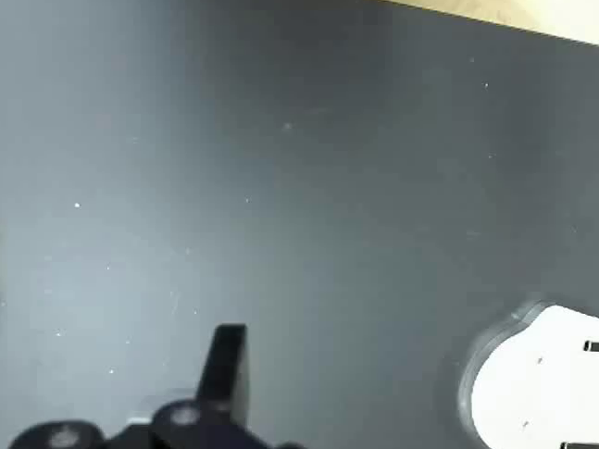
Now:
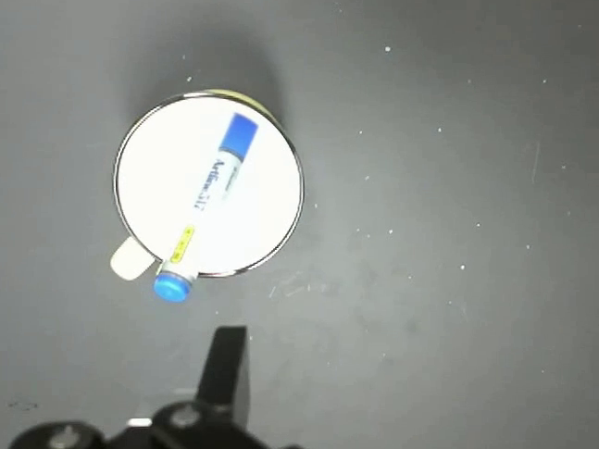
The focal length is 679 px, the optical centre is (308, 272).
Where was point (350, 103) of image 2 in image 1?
[41, 236]
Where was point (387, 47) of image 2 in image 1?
[76, 205]
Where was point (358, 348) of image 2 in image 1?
[17, 421]
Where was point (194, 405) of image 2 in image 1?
on the gripper
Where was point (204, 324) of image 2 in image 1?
out of view
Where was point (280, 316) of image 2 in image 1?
out of view
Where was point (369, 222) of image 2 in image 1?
[42, 325]
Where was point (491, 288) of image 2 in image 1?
[131, 391]
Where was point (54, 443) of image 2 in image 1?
on the gripper
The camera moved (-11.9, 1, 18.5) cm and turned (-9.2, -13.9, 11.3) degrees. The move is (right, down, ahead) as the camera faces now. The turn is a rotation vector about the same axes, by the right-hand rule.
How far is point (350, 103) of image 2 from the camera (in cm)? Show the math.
In image 1: (41, 236)
Lens distortion: small
With the camera's turn undone = (41, 236) rotated by (9.2, 13.9, -11.3) degrees = (202, 166)
Parallax in x = 202 - 350 = -148 px
Pixels from centre = 202 - 308 = -106 px
Depth = (focal length · move right - pixels from centre · move ahead) / parallax = (679 · (-11.9) - (-106) · 18.5) / (-148) = (-8080.1 - (-1961)) / (-148) = -6119.1 / (-148) = 41.3 cm
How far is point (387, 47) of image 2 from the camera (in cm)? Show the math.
In image 1: (76, 205)
Lens distortion: small
With the camera's turn undone = (76, 205) rotated by (9.2, 13.9, -11.3) degrees = (226, 129)
Parallax in x = 226 - 387 = -161 px
Pixels from centre = 226 - 308 = -82 px
Depth = (focal length · move right - pixels from centre · move ahead) / parallax = (679 · (-11.9) - (-82) · 18.5) / (-161) = (-8080.1 - (-1517)) / (-161) = -6563.1 / (-161) = 40.8 cm
